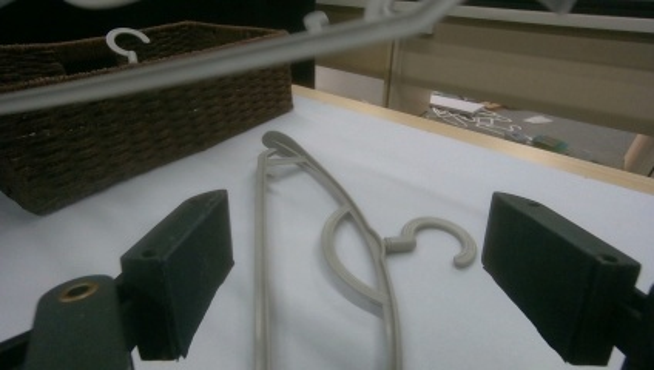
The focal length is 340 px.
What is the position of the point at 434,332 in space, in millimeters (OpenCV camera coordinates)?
(73, 99, 225)

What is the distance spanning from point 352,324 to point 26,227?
1.036 ft

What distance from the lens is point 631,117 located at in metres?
1.282

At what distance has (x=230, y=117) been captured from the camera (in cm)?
46.5

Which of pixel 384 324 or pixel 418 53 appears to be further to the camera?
pixel 418 53

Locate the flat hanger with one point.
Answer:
(340, 232)

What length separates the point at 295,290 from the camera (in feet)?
0.837

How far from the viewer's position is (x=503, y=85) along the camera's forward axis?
1516 millimetres

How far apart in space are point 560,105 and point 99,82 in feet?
5.405

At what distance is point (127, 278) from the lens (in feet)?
0.212

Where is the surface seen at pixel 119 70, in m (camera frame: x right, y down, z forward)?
(-0.208, -0.116, 0.335)

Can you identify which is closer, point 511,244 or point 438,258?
point 511,244

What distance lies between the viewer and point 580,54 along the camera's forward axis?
4.220 feet

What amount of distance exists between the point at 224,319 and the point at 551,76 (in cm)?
162.0

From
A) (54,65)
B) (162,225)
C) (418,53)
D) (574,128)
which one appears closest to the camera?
(162,225)

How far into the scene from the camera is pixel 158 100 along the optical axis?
1.240 feet

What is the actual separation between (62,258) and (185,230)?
28.7cm

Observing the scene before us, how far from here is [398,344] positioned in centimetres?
21.0
